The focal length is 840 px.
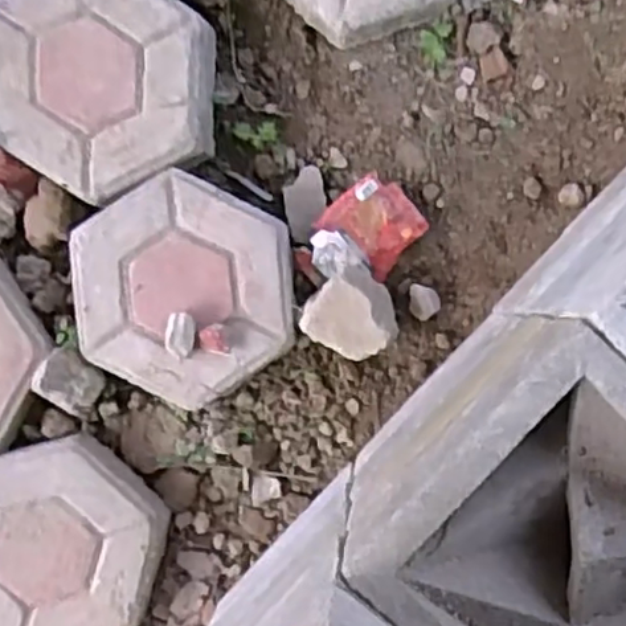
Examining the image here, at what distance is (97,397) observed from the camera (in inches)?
33.34

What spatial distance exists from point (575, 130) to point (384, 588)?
548mm

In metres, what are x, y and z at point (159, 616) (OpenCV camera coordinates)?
(-0.154, 0.314, 0.862)

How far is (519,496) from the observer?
1.585 feet

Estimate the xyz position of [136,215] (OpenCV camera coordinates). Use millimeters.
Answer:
(-157, -85, 829)

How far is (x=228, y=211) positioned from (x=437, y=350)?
0.243 m

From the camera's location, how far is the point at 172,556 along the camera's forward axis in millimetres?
870

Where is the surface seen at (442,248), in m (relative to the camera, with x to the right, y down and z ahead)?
(0.134, -0.062, 0.851)

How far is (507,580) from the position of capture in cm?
48.6

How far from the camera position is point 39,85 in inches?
33.07

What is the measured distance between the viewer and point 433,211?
2.786ft

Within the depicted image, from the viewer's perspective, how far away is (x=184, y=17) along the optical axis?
81.7cm

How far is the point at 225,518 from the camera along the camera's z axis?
86.9 centimetres

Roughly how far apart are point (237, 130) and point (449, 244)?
233mm

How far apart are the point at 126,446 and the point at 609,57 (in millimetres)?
615

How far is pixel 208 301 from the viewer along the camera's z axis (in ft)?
2.679
